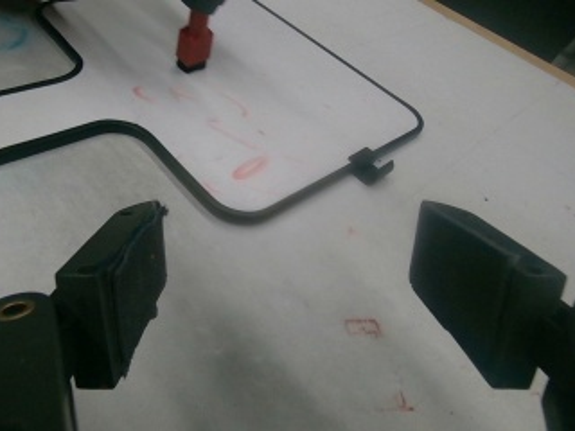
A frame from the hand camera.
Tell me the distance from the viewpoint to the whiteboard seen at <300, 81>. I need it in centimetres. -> 24.2 cm or so.
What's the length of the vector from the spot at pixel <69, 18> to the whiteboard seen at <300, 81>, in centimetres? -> Just about 14.4 cm.
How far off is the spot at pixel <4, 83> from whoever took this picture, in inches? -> Its depth is about 7.0 in.
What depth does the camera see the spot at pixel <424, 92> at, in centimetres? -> Roughly 28.5 cm from the viewpoint.
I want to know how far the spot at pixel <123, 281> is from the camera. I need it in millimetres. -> I'd say 67 mm.
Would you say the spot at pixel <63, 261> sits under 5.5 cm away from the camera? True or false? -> False.
